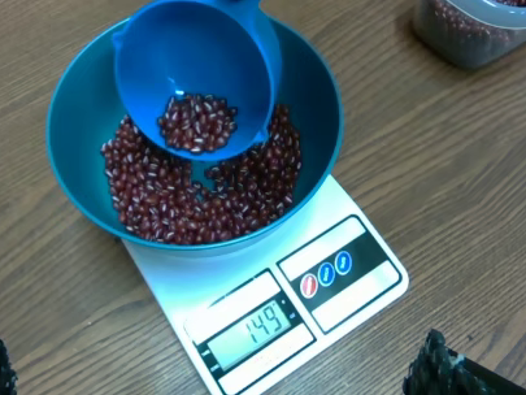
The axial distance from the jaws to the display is 14 cm.
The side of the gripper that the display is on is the right.
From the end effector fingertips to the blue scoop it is 16 cm.
